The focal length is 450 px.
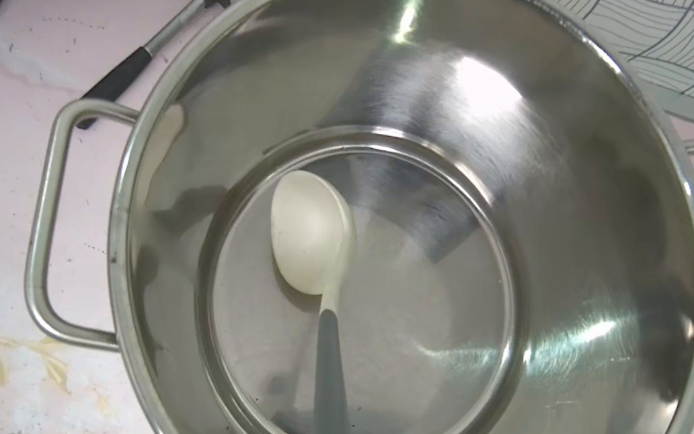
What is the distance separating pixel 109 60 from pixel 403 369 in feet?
1.119

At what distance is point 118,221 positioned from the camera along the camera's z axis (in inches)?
7.06

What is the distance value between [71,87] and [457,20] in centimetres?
31.2

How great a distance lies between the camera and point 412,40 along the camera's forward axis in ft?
0.920

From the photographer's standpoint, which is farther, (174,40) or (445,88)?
(174,40)

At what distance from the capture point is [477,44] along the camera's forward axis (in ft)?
0.894

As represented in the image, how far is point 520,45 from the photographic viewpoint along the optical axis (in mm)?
260

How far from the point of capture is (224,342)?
1.070 feet

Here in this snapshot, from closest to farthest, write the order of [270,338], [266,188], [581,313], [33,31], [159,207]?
[159,207] → [581,313] → [270,338] → [266,188] → [33,31]

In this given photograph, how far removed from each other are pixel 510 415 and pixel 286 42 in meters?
0.275

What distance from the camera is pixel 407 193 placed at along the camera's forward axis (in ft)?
1.239

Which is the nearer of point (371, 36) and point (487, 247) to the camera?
point (371, 36)

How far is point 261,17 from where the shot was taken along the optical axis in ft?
0.741

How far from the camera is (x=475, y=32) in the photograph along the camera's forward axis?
0.266 m

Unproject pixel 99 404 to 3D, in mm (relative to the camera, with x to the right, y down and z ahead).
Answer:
(-180, 127, 309)

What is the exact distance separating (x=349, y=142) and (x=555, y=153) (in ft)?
0.508

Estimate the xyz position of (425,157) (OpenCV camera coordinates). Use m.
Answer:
(0.063, -0.043, 0.379)

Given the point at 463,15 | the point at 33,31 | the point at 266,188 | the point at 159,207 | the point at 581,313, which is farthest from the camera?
the point at 33,31

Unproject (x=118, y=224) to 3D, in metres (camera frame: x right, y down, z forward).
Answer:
(-0.092, 0.003, 0.179)

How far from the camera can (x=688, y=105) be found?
0.466m

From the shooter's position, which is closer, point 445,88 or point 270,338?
point 445,88

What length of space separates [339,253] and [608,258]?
156mm

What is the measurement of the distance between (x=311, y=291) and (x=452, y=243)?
13.3cm
